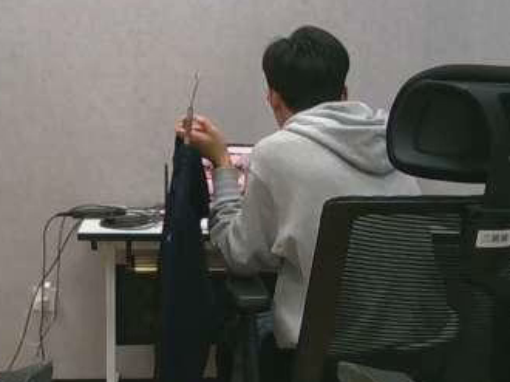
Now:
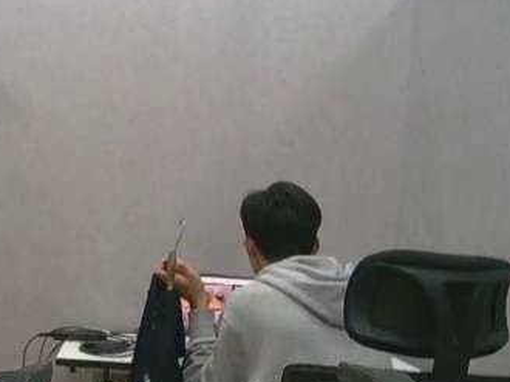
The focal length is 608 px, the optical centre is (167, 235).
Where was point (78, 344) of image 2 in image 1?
[98, 220]
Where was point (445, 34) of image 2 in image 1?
out of view
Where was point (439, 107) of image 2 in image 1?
out of view
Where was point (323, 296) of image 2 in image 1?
[355, 141]
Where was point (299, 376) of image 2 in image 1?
[339, 209]
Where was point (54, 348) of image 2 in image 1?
[74, 226]
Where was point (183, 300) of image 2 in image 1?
[204, 160]
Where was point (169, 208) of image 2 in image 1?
[181, 77]
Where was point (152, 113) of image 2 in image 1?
out of view
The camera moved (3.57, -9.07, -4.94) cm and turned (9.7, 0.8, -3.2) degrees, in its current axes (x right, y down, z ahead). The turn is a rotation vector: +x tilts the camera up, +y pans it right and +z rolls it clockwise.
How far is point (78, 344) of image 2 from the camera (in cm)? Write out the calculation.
In image 1: (98, 220)
Lens distortion: small
Without the rotation = (98, 220) rotated by (-9.7, -0.8, 3.2) degrees = (87, 319)
Parallax in y = 319 − 344 = -25 px
Pixels from centre = 319 − 235 = 84 px
Depth = (focal length × move down − pixels from centre × move ahead) / parallax = (608 × (-9.07) − 84 × (-4.94)) / (-25) = (-5514.56 − (-414.96)) / (-25) = -5099.6 / (-25) = 204.0 cm
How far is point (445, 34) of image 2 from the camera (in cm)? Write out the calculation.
In image 1: out of view, so can't triangulate
Depth by eye ≈ 217.6 cm
